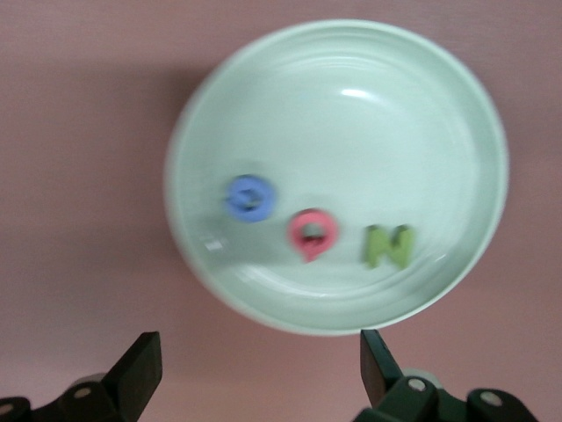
range to the spot at <275, 283> (m) = 0.25
the spot at <105, 149> z-depth (m) = 0.22
camera range to the spot at <113, 313> (m) = 0.28
lens-to-spot at <38, 282> distance (m) = 0.27
viewer distance to the spot at <404, 231> (m) = 0.22
the spot at <273, 102> depth estimate (m) = 0.20
direct distance the spot at <105, 149>–the spot at <149, 302> (m) = 0.12
